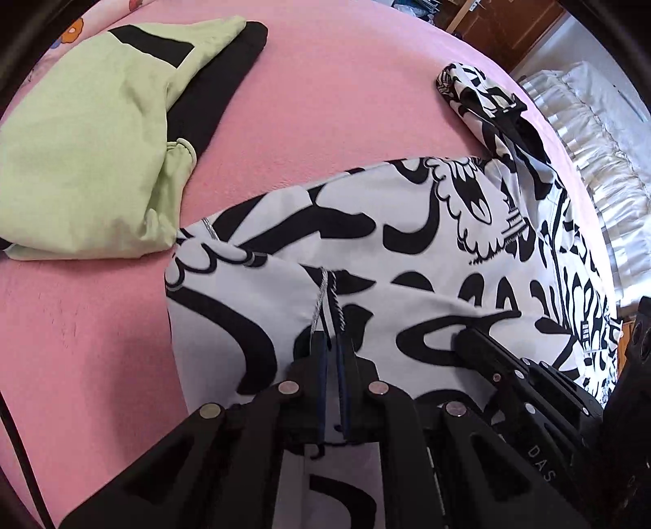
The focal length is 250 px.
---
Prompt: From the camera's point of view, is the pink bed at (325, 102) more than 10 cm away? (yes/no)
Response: Yes

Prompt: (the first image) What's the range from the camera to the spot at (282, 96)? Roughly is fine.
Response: Approximately 16 cm

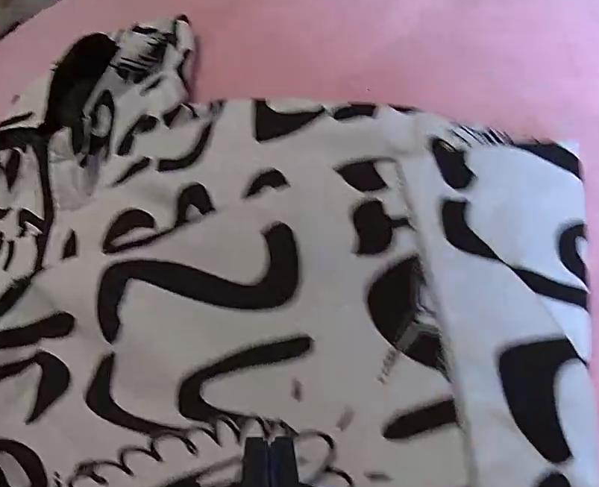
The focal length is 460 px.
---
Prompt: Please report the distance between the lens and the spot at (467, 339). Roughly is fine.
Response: Approximately 16 cm

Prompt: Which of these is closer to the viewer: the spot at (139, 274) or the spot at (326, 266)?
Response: The spot at (326, 266)

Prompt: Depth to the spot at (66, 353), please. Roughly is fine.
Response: Approximately 23 cm

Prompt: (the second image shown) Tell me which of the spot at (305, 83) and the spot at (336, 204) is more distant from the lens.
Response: The spot at (305, 83)

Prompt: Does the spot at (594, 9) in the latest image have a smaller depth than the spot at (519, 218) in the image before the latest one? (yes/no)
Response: No

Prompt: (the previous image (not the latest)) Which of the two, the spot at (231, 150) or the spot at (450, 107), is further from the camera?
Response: The spot at (450, 107)

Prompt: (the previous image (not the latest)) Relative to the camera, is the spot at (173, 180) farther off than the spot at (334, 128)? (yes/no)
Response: No

